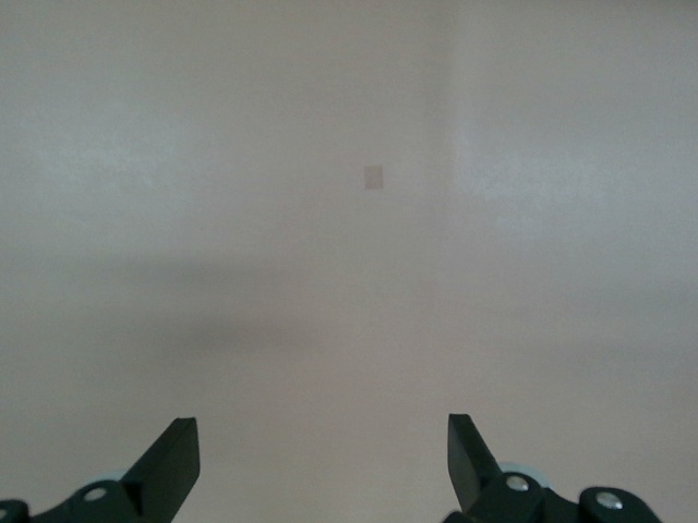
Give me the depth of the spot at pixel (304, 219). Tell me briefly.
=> Maybe 55.7 cm.
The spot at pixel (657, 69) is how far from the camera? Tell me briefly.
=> 52.5 cm, roughly.
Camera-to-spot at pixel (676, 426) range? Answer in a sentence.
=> The camera is 57.7 cm from the spot at pixel (676, 426).
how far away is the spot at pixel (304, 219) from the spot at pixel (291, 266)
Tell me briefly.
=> Looks like 6.5 cm.
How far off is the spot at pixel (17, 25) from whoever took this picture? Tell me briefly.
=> Close to 53.7 cm.
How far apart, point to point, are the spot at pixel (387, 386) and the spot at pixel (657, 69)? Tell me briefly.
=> Best guess: 53.3 cm.
